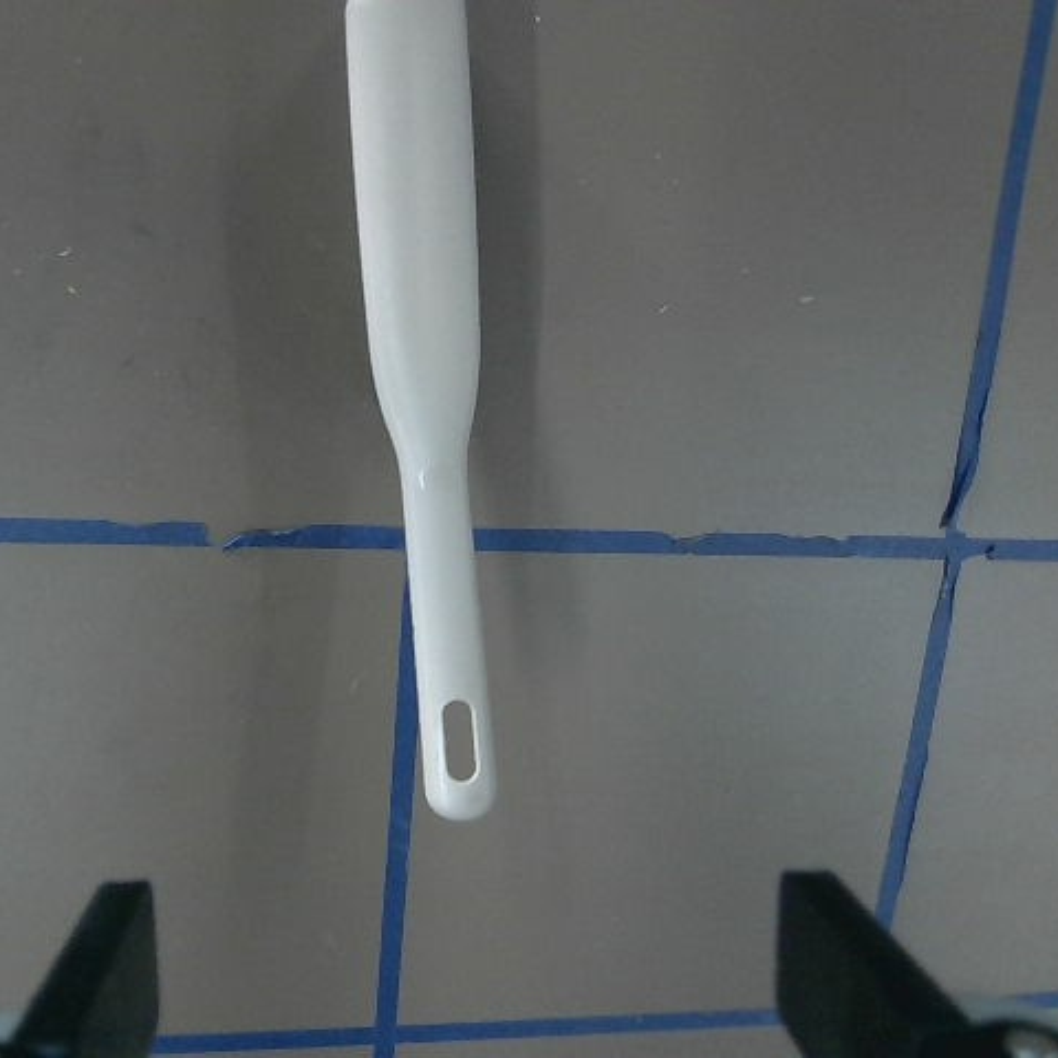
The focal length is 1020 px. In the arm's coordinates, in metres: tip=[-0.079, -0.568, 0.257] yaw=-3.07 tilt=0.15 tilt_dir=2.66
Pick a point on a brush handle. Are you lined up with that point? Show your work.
Brush handle: pixel (408, 54)
Where the gripper would land: (335, 560)
Gap right in the image ≈ 0.024 m
Gap up in the image ≈ 0.175 m
Image right, in the arm's axes = (cos(yaw), sin(yaw)) = (cos(-3.07), sin(-3.07)) = (-0.997, -0.072)
Image up, in the arm's axes = (-sin(yaw), cos(yaw)) = (0.072, -0.997)
Move = gap right × image right + gap up × image up = 0.024 × (-0.997, -0.072) + 0.175 × (0.072, -0.997) = (-0.011, -0.176) m
Target = tip + move = (-0.079, -0.568) + (-0.011, -0.176) = (-0.090, -0.744) m
Distance to move = √((-0.011)² + (-0.176)²) = 0.176 m
Lined up (within 0.02 m)? 0.176 ≥ 0.02, so no
